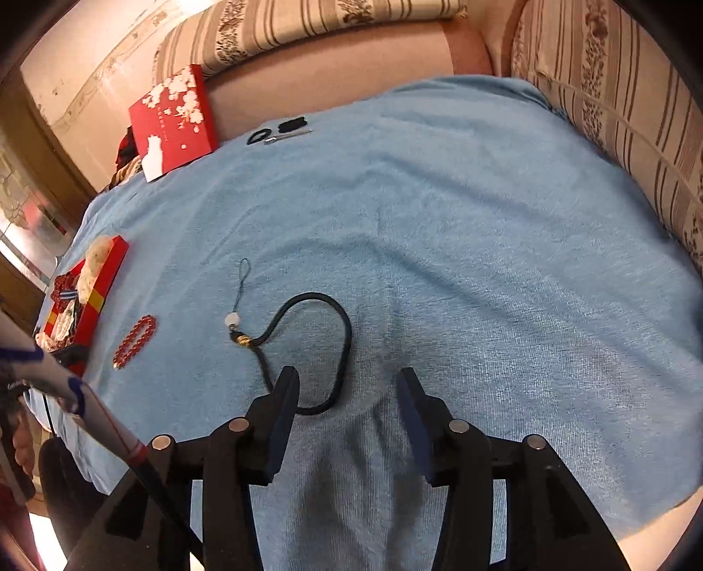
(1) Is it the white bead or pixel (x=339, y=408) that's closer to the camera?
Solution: That's pixel (x=339, y=408).
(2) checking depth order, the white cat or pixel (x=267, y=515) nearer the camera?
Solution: I can't spot any white cat.
